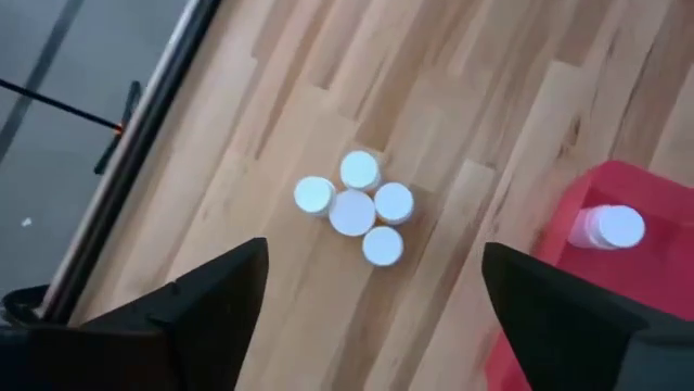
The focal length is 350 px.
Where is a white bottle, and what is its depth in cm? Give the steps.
Position in the image: (608, 228)
Edges: (606, 205), (606, 249)
Apparent size = 249 - 205 = 44 px
Physical size ~ 3.8 cm
Distance = focal length * physical size / apparent size = 350 * 3.8 / 44 = 30.2 cm
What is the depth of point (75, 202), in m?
1.396
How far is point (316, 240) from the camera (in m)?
0.408
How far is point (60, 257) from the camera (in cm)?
137.9
